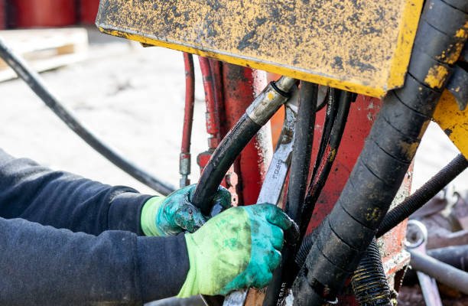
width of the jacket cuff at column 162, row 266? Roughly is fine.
roughly 0.1 meters
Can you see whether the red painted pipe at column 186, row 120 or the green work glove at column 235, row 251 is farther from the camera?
the red painted pipe
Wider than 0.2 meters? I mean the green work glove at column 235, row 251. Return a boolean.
false
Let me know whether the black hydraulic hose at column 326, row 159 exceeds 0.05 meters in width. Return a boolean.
false
